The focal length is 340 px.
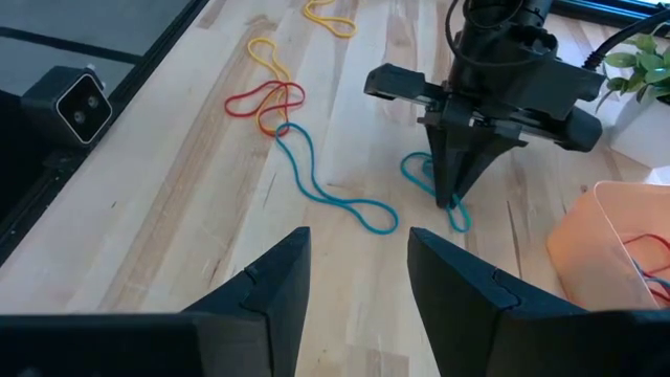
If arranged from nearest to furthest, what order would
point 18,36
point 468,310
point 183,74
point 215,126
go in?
point 468,310, point 215,126, point 183,74, point 18,36

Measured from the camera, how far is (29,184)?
0.252 meters

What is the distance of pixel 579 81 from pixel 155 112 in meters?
0.332

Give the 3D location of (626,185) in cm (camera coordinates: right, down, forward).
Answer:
(21.5, -0.1, 24.8)

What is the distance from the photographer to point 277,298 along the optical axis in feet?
0.210

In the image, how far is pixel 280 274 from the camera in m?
0.072

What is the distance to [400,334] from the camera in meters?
0.230

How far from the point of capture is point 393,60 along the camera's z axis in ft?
1.346

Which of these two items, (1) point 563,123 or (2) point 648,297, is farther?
(1) point 563,123

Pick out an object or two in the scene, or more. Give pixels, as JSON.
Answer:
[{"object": "longer teal band", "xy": [336, 199]}]

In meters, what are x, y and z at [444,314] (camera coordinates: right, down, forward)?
(0.027, 0.031, 0.082)

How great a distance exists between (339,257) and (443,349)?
17.6cm

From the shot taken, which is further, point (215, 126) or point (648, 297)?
point (215, 126)

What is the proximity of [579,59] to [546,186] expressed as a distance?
0.269 meters

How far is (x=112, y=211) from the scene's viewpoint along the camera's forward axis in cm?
25.2

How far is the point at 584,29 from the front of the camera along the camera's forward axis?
1.721 ft

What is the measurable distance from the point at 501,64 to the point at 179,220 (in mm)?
248

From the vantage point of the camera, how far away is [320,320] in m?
0.229
